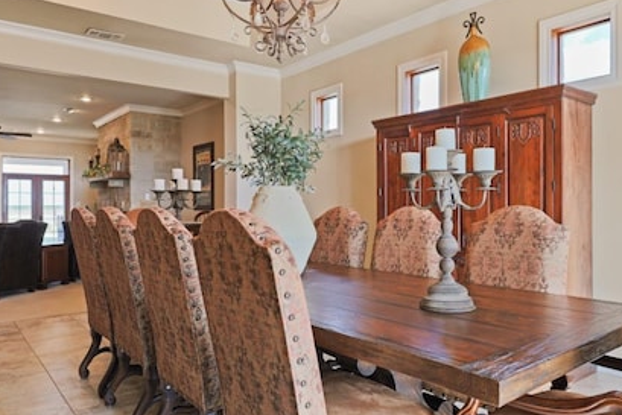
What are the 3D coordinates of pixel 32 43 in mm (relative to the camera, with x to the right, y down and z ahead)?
(-2732, -1627, 4976)

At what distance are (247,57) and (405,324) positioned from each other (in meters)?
4.88

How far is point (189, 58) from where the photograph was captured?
5.84 metres

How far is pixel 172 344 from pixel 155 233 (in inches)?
19.3

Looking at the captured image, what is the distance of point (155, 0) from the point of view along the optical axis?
15.6ft

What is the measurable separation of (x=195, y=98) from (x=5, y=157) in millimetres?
6171

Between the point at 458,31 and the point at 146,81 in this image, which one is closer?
the point at 458,31

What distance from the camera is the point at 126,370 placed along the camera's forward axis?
114 inches

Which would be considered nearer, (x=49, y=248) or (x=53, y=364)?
(x=53, y=364)

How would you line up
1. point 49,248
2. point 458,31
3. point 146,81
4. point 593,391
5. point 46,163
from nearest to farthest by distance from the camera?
point 593,391 < point 458,31 < point 146,81 < point 49,248 < point 46,163

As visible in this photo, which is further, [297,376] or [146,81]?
[146,81]

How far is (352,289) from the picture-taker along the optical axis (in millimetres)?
2213

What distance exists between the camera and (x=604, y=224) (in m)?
3.15

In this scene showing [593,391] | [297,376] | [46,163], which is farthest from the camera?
[46,163]

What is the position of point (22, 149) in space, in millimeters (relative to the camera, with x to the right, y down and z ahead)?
(-6338, -1287, 11200)

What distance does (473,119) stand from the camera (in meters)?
3.47

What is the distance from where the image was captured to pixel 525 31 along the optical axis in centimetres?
360

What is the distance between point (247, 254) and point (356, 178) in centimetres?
402

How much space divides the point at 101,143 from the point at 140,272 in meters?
8.07

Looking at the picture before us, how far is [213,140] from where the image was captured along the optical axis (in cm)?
740

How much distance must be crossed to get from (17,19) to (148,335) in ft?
12.4

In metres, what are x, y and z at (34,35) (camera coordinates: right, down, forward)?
(-2.72, -1.70, 4.97)

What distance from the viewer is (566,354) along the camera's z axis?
4.10 feet
